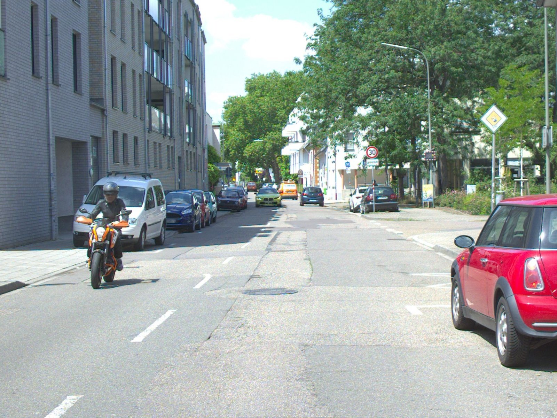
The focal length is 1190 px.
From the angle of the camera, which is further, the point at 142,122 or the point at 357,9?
the point at 357,9

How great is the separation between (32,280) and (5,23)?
1033cm

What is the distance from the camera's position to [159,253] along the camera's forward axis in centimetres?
2876

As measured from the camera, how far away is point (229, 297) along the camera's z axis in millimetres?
16337

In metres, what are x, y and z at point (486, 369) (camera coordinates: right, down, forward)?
(1.76, 1.34, 10.10)

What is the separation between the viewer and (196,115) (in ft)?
243

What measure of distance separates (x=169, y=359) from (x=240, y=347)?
31.0 inches

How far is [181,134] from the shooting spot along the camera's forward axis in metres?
66.2

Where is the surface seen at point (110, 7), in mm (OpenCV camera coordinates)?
(-6133, -7308, 43646)

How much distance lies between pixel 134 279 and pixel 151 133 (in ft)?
111

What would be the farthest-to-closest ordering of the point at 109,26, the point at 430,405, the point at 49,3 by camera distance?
1. the point at 109,26
2. the point at 49,3
3. the point at 430,405

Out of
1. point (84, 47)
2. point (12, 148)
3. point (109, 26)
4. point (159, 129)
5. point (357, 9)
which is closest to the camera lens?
point (12, 148)

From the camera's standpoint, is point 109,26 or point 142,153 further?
point 142,153

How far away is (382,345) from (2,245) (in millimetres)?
17830

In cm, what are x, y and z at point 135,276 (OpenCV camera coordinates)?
(-259, 122, 2171)

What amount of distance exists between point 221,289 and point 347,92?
50.8 m

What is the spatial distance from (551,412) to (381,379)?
1.70m

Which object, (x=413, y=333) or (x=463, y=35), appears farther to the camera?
(x=463, y=35)

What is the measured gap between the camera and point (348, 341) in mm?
11655

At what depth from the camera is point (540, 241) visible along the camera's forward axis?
9713mm

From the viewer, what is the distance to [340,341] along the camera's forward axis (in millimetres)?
11697

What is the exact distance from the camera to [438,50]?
64.1m

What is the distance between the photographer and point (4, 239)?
2759cm
